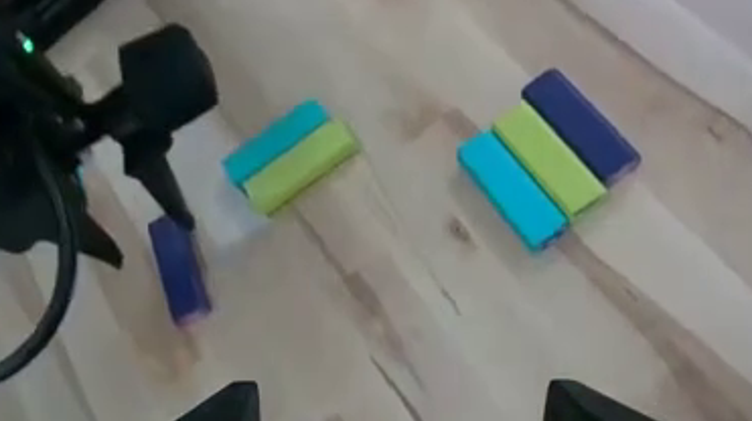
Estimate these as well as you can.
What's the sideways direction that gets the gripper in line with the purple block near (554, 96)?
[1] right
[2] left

1

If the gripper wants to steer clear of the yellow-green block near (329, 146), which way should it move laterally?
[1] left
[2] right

2

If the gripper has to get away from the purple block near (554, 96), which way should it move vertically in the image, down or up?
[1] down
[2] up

1

